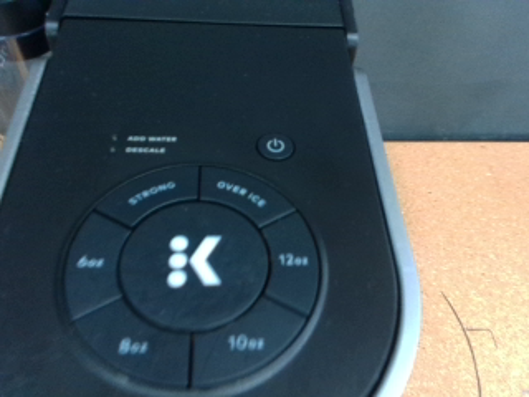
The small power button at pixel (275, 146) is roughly 0.011 metres across.
